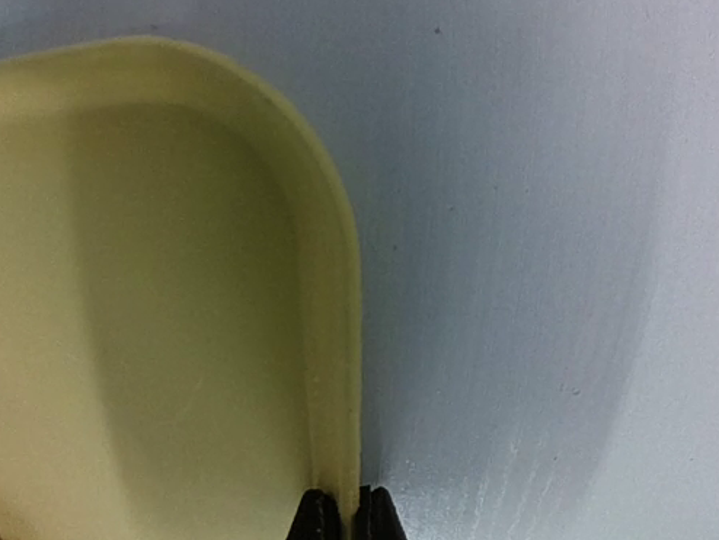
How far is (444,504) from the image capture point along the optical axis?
0.099 metres

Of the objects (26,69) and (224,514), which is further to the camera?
(224,514)

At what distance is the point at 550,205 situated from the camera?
0.081 m

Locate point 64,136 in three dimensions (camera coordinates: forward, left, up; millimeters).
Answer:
(75, 52, 23)

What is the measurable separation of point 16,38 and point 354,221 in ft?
0.236

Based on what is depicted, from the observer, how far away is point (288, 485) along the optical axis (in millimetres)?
96

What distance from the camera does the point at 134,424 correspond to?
0.300 ft

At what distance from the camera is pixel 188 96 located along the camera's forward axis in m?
0.074

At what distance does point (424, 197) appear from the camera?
8.0 centimetres

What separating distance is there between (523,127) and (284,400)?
0.064m

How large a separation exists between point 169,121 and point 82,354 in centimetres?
4.8

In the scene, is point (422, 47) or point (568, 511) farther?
point (568, 511)

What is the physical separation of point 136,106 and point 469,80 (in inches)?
2.16

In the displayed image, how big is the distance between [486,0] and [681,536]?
14.2 cm

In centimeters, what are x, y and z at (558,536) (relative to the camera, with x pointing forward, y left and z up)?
(10.3, -4.8, -6.5)

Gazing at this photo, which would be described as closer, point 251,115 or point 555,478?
point 251,115

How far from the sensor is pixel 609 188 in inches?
3.14

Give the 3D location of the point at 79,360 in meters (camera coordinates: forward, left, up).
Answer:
(0.087, 0.055, -0.018)

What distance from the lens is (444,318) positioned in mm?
86

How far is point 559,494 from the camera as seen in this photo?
99 mm

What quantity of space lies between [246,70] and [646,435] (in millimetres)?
109
